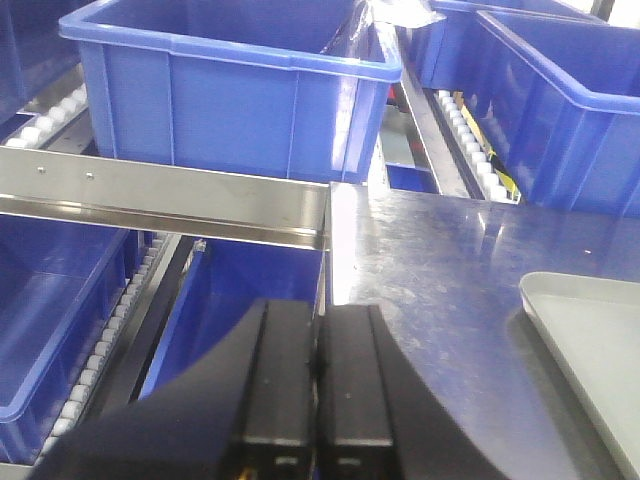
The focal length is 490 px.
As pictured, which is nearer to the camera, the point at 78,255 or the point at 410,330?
the point at 410,330

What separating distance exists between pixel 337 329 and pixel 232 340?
2.2 centimetres

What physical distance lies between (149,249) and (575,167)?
1.09 metres

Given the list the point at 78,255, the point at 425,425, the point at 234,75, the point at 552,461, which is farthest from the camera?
the point at 78,255

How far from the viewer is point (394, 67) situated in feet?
1.68

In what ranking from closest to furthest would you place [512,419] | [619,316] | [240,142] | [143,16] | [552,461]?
[552,461], [512,419], [619,316], [240,142], [143,16]

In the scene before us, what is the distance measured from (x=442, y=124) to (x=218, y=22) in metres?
0.44

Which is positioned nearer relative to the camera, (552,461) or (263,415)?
(263,415)

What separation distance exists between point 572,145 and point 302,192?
0.31 m

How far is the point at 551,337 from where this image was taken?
34.4 centimetres

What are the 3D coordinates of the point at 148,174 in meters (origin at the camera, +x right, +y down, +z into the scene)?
(-0.194, -0.053, 0.586)

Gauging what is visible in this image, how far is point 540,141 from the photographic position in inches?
24.56

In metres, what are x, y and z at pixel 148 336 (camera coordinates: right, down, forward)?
(-0.355, 0.256, 1.074)

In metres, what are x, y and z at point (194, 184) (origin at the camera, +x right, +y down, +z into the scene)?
(-0.141, -0.041, 0.592)

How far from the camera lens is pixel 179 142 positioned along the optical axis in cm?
56.6

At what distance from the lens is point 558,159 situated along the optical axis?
0.59 metres

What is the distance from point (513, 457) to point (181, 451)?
26.5cm

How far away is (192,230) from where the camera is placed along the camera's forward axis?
0.63m

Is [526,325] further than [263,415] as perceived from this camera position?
Yes

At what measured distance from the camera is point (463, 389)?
1.023 feet

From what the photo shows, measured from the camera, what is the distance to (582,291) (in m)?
0.41

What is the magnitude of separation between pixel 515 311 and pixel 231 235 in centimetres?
36.3

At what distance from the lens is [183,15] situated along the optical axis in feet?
2.75
